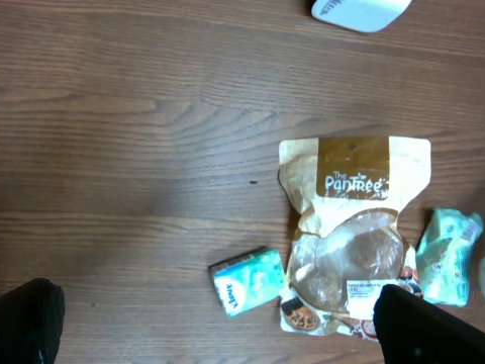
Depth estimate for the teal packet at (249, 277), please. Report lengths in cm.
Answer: About 34.7 centimeters
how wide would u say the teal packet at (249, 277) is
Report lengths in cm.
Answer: About 7.5 centimeters
